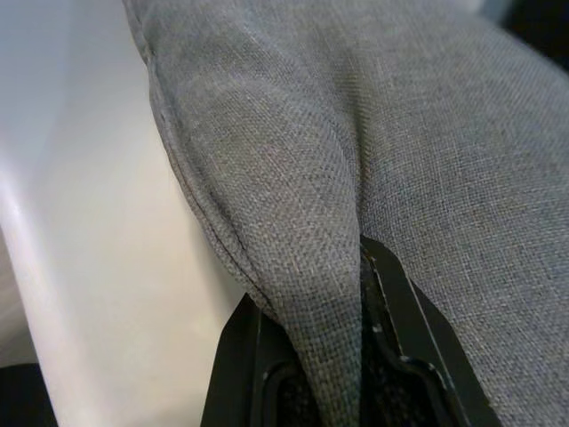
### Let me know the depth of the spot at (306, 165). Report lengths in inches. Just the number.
3.1

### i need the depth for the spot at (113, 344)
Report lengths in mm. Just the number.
170

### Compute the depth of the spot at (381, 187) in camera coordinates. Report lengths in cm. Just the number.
10.2

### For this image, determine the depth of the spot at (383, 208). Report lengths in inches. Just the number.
3.9

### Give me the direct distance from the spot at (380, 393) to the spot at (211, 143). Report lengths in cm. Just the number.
6.4

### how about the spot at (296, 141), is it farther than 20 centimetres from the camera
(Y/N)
N

